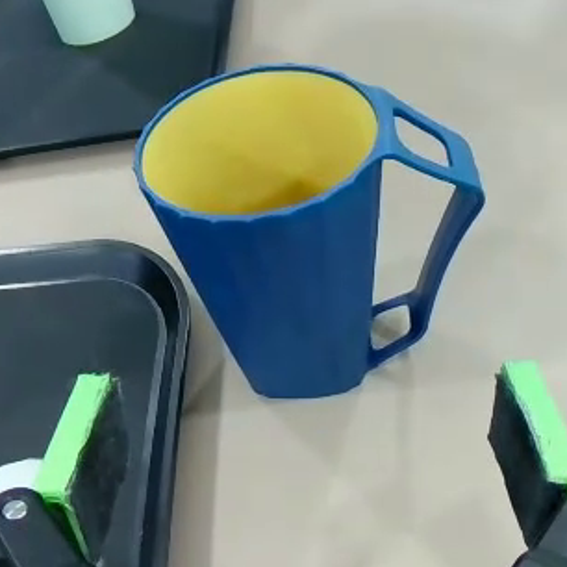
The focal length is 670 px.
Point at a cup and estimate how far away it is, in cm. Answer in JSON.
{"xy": [258, 165], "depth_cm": 25.2}
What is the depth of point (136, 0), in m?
0.55
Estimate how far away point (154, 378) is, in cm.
27.3
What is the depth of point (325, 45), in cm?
45.5
